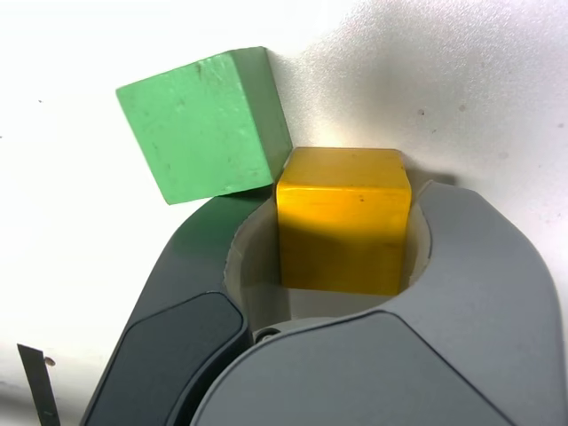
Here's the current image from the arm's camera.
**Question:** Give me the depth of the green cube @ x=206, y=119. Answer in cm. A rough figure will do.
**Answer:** About 10 cm

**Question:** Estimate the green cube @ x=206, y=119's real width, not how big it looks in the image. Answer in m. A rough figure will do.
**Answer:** About 0.05 m

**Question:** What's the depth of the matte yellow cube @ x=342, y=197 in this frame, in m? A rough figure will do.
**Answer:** About 0.10 m

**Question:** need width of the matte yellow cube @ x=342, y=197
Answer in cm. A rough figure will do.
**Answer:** About 4 cm

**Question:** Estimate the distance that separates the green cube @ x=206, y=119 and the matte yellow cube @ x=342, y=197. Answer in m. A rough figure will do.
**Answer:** About 0.05 m

